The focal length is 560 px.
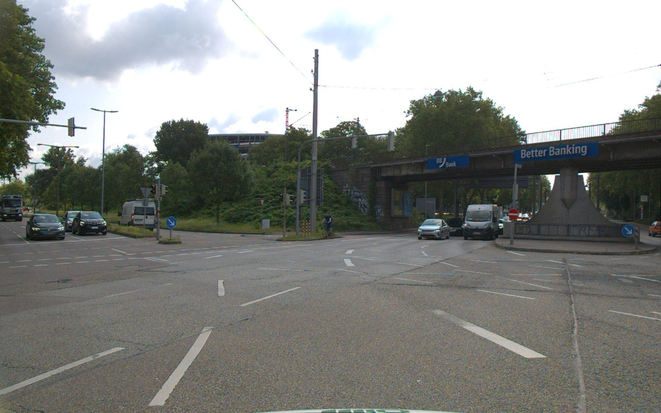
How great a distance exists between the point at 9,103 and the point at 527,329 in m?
31.4

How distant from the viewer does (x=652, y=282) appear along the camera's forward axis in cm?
1577

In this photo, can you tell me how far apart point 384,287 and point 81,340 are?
7.74m

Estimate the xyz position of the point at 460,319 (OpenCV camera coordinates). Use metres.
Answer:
(2.00, 1.78, 8.95)

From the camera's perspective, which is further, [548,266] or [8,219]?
[8,219]

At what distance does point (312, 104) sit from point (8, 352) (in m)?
35.3

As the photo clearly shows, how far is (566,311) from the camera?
967cm

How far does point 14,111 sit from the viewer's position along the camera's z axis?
1237 inches

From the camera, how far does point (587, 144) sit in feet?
125

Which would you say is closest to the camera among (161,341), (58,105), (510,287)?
(161,341)

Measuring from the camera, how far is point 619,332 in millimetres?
7749

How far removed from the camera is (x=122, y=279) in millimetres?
17548

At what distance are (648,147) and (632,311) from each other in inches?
1112

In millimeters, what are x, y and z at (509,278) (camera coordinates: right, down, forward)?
(5021, 2089, 16135)

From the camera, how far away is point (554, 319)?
8850 millimetres

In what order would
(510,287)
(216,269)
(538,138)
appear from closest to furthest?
(510,287), (216,269), (538,138)

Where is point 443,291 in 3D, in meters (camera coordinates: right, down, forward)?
(2.51, 1.96, 12.99)

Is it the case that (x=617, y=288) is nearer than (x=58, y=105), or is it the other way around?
(x=617, y=288)

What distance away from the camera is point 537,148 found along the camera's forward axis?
40.4m

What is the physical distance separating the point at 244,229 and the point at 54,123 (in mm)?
25012

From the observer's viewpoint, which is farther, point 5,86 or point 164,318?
point 5,86

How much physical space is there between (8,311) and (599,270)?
18243mm

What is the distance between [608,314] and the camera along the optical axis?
31.0 feet
